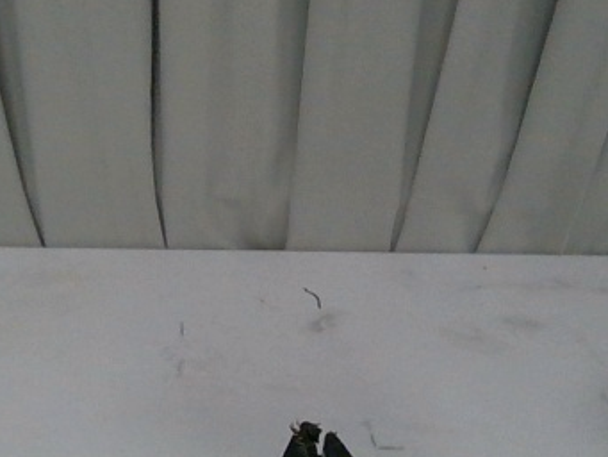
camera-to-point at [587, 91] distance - 619 millimetres
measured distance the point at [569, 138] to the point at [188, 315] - 365 millimetres
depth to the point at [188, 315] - 604 millimetres
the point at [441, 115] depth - 631 millimetres
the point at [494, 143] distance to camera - 659 millimetres
